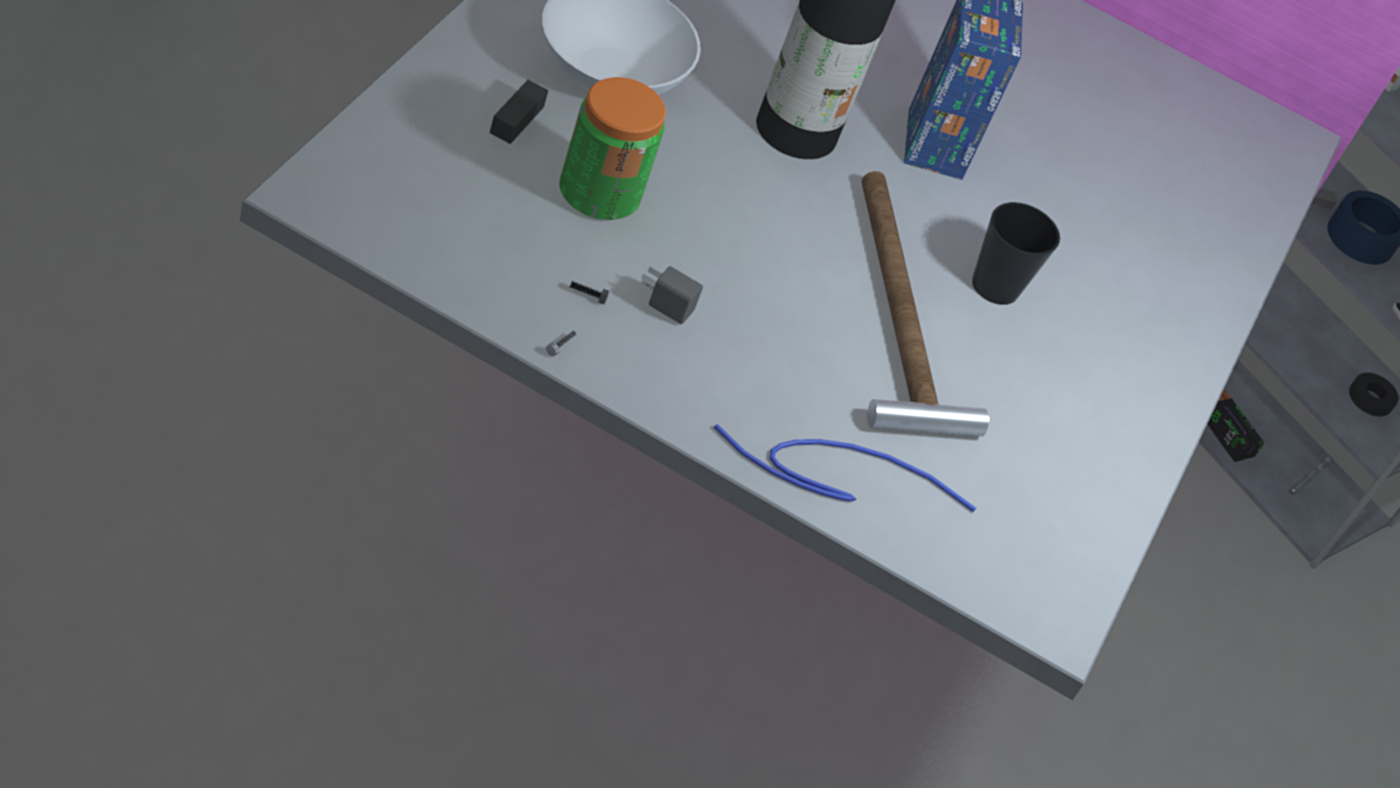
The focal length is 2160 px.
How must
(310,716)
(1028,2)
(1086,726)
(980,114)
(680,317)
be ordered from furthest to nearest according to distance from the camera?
1. (1086,726)
2. (310,716)
3. (1028,2)
4. (980,114)
5. (680,317)

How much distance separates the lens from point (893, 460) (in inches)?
77.50

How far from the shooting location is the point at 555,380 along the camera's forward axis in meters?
1.935

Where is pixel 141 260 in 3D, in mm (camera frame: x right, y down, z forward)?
(-796, -190, 3081)

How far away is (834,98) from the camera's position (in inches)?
84.85

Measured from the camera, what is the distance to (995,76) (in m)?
2.154

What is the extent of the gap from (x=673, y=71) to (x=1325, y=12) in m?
0.747

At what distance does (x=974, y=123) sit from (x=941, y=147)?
0.047 m

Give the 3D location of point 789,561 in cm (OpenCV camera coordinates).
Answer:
(12.5, 23.4, 302.6)

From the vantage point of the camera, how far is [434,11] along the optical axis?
11.797 feet

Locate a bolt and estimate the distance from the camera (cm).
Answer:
(554, 347), 194.3 cm

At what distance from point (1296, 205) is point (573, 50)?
2.666 feet

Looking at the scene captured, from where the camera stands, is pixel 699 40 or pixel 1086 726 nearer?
pixel 699 40

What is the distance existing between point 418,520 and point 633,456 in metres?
0.340

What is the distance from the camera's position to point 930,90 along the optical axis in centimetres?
220.9

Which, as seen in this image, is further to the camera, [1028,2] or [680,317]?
[1028,2]

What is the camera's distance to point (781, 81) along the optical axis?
216.7 centimetres

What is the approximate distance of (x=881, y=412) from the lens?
6.482 feet
